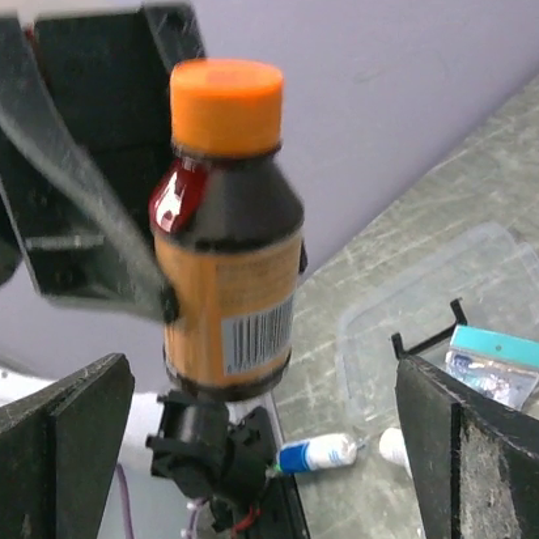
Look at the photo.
Width-wise, the orange cap at [225, 101] comes in at 2.7 cm.
In this image, the depth of the orange cap at [225, 101] is roughly 12.0 cm.
